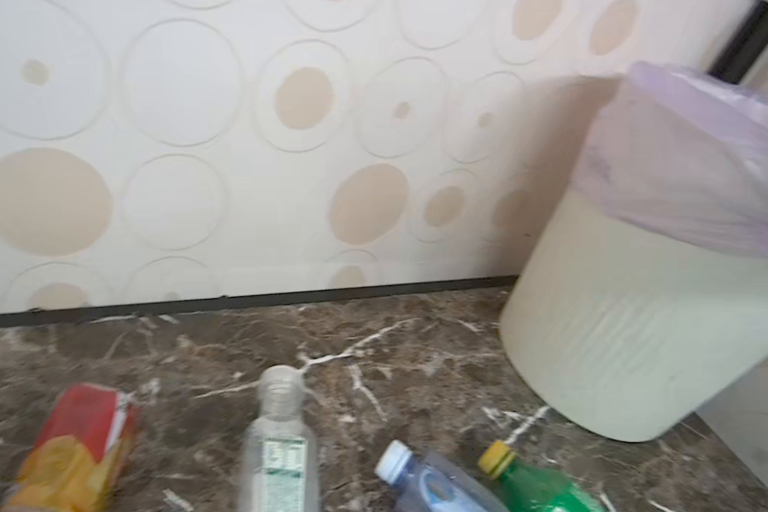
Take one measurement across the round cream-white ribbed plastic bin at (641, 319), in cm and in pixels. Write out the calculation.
True size: about 21.5 cm
Opposite edges: (624, 440), (690, 243)
Size in the image = sqrt((690 - 624)^2 + (440 - 243)^2) = 208 px
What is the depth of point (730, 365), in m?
0.459
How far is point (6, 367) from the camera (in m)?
0.427
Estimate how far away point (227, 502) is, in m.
0.391
